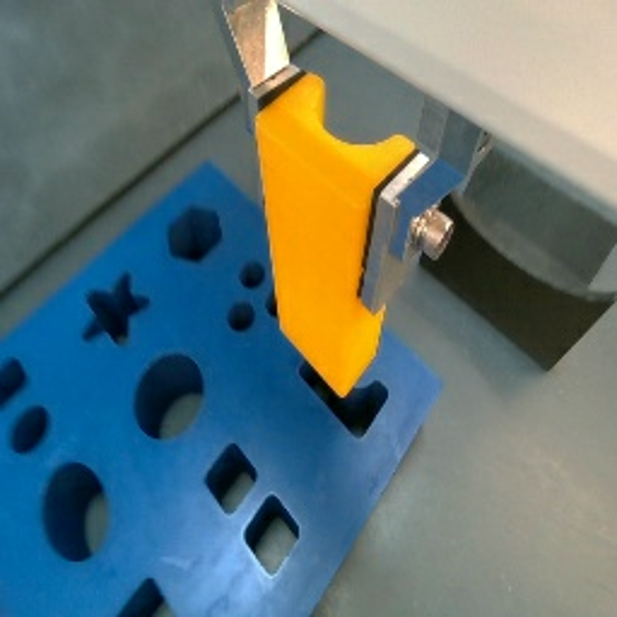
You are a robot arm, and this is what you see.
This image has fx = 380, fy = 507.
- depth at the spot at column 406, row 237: 0.108 m.
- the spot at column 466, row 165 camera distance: 0.094 m.
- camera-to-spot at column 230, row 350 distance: 0.246 m.
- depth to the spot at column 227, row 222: 0.292 m.
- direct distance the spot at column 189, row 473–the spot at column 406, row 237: 0.166 m.
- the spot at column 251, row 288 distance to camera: 0.289 m.
